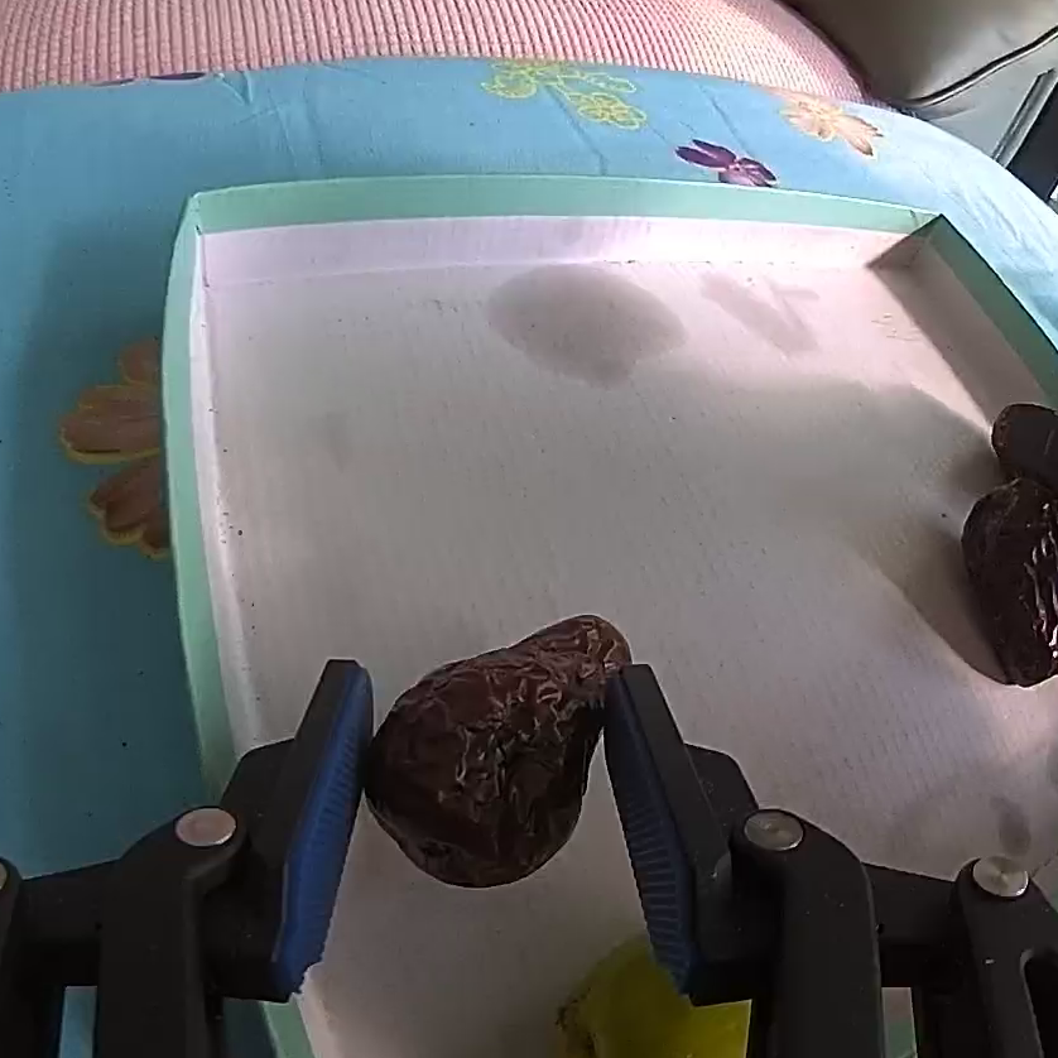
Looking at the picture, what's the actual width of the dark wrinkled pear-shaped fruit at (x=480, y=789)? around 3.2 cm
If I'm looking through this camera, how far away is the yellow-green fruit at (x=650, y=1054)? around 8.8 cm
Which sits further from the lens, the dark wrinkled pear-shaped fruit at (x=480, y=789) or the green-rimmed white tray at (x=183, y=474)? the green-rimmed white tray
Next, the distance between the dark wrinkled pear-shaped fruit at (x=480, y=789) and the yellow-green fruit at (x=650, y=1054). around 5.0 cm
